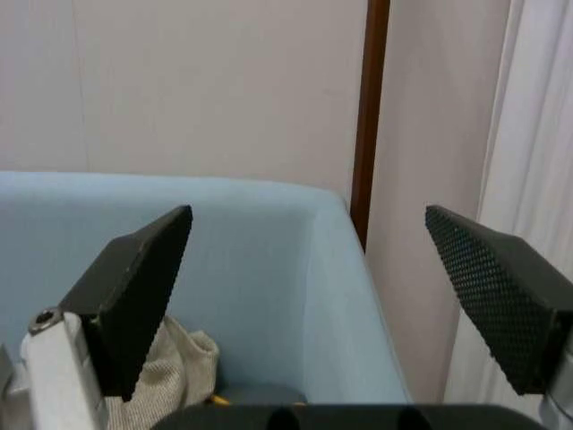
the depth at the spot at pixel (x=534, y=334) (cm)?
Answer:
7.0 cm
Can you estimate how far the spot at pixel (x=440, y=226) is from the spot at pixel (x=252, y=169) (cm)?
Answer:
32.4 cm
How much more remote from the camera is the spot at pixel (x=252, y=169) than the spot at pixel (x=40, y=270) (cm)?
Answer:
11.5 cm
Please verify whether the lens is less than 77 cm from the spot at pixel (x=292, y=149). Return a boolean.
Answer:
true
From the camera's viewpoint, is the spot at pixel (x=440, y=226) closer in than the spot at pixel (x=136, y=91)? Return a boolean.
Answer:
true
